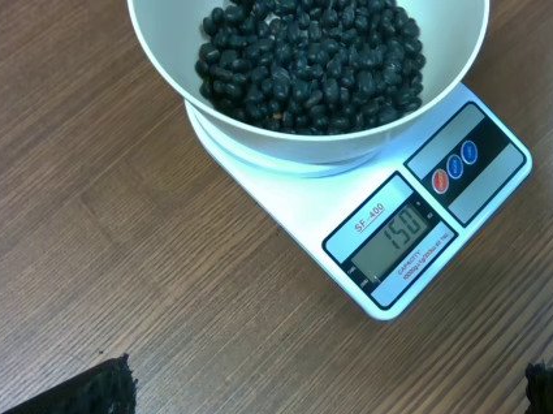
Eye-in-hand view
Seen from the camera, the offset of the scale located at (381, 212) from the white bowl located at (450, 20) is 3.4 cm to the left, 10.2 cm down and 3.1 cm forward.
In camera directions, the display located at (405, 229) must be moved to the white bowl located at (450, 20) by 2.0 cm to the right, 11.2 cm up and 3.1 cm back.
